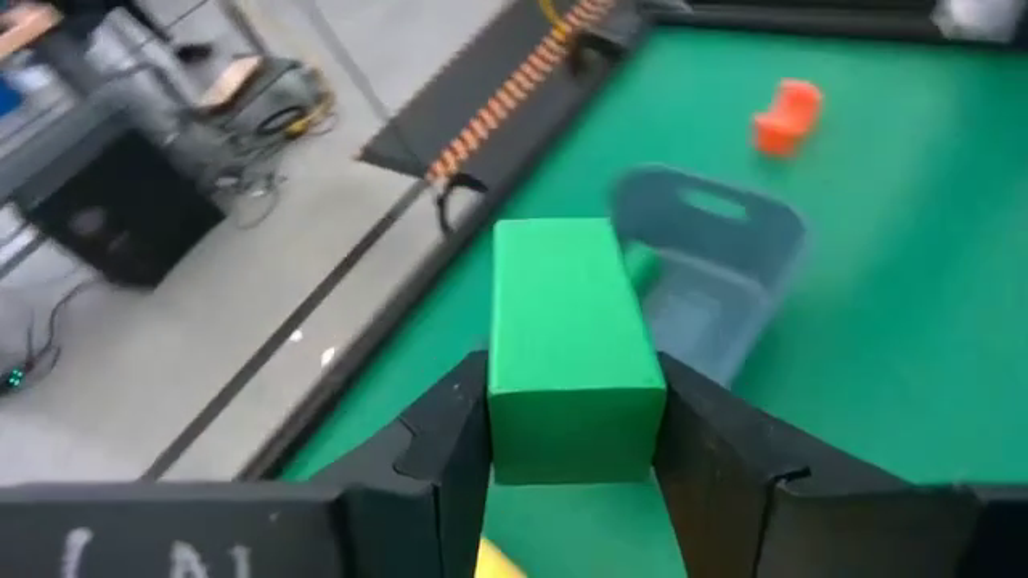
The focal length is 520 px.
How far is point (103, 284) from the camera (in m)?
2.29
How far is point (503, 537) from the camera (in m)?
0.35
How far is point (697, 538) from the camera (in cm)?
8.0
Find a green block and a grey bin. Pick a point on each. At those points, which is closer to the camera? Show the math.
Green block: at (575, 378), depth ≈ 8.8 cm
Grey bin: at (723, 233), depth ≈ 38.3 cm
Comparison: 8.8 < 38.3
Closer to the camera: green block
